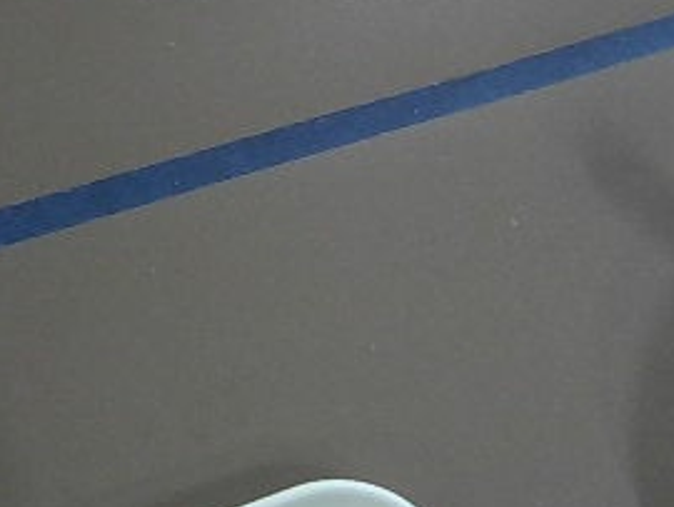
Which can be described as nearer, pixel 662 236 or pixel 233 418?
pixel 233 418

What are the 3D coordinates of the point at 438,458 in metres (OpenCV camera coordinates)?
(0.027, 0.054, 0.311)

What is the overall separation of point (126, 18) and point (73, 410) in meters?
0.10

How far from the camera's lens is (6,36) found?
1.014 feet

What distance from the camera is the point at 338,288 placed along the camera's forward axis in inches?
12.36

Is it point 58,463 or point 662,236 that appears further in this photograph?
point 662,236

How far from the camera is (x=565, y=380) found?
321mm

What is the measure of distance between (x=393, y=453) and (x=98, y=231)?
0.317ft

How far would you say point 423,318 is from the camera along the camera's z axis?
317mm

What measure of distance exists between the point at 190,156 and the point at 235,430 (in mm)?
74

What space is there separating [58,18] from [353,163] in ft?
0.29

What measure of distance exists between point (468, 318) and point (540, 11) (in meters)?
0.09

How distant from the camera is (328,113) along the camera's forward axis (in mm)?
321

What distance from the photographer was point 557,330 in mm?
323

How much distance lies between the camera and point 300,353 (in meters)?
0.31

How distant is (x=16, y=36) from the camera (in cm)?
31.0

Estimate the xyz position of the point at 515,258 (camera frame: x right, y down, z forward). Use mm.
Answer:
(50, 1, 324)

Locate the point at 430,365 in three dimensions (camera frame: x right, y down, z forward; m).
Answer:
(0.025, 0.030, 0.315)

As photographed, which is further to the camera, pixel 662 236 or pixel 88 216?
pixel 662 236

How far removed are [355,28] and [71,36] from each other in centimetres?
7.8

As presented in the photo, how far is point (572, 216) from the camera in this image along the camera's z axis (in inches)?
12.95
